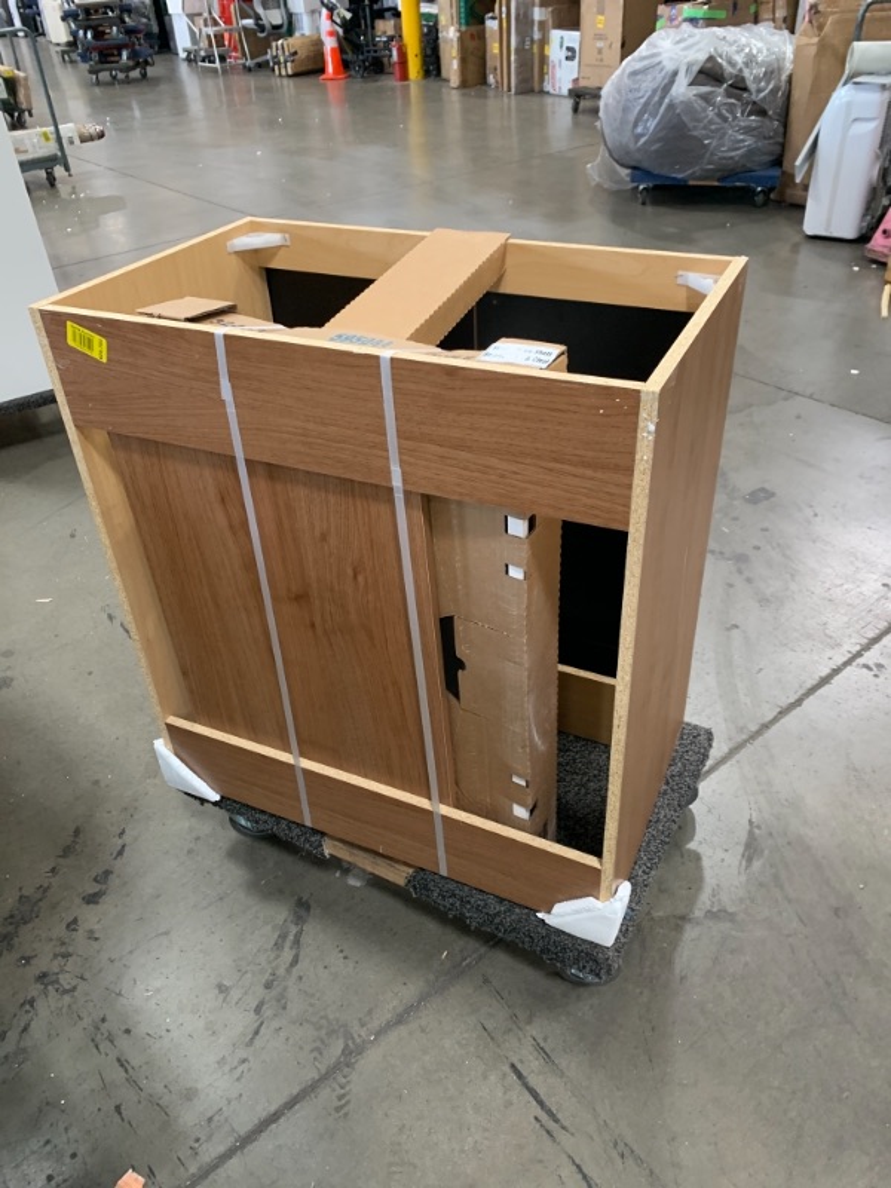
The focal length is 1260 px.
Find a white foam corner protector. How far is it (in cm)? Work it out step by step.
Pixel: (590, 916)
Endpoints: (545, 922), (625, 911)
Apparent span = √((625 − 545)² + (922 − 911)²) = 81 px
Physical span ≈ 11.9 cm
Depth = focal length × physical span / apparent span = 1260 × 11.9 / 81 = 185.1 cm
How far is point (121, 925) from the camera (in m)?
2.164
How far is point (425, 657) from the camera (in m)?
1.775
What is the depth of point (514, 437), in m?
1.503
